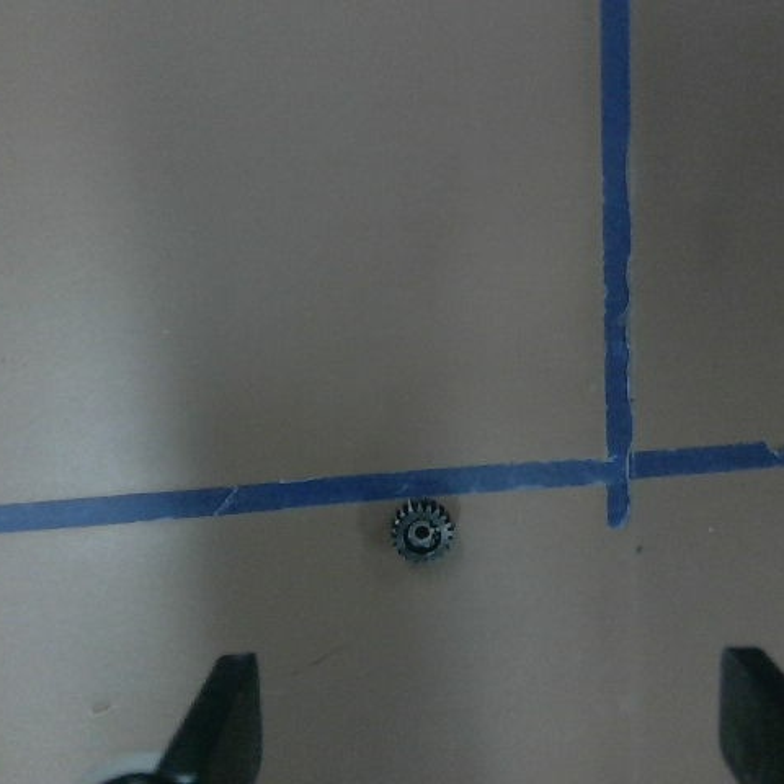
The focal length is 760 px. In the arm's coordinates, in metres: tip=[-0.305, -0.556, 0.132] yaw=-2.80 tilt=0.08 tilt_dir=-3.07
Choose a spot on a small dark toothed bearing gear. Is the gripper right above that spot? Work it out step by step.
Small dark toothed bearing gear: pixel (423, 530)
Where the gripper would land: (439, 519)
Gap right in the image ≈ -0.006 m
Gap up in the image ≈ -0.004 m
Image right, in the arm's axes = (cos(yaw), sin(yaw)) = (cos(-2.80), sin(-2.80)) = (-0.942, -0.335)
Image up, in the arm's axes = (-sin(yaw), cos(yaw)) = (0.335, -0.942)
Move = gap right × image right + gap up × image up = -0.006 × (-0.942, -0.335) + (-0.004) × (0.335, -0.942) = (0.004, 0.006) m
New position = tip + move = (-0.305, -0.556) + (0.004, 0.006) = (-0.301, -0.550) m
Length of the move = √(0.004² + 0.006²) = 0.007 m
Lined up (within 0.02 m)? 0.007 < 0.02, so yes
